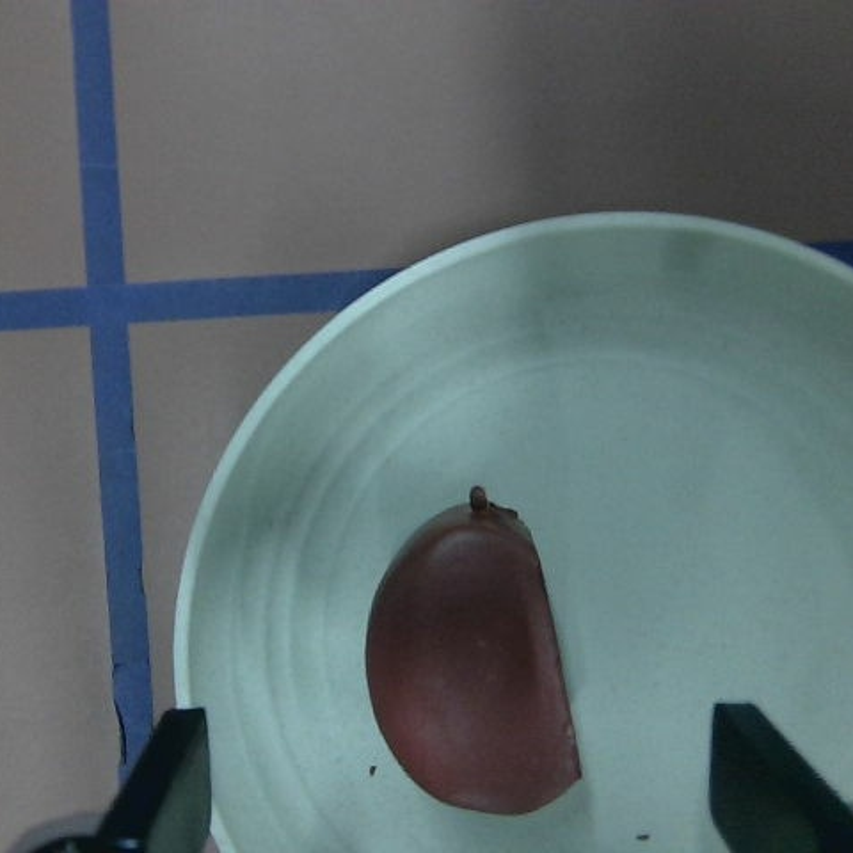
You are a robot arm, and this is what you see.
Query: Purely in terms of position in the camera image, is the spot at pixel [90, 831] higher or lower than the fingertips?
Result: Lower.
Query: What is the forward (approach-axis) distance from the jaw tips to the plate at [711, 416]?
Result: 42 millimeters.
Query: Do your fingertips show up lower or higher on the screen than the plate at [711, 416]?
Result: Lower.
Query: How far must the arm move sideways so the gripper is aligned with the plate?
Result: 65 millimeters right.
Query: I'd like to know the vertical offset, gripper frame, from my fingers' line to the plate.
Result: 56 millimeters up.
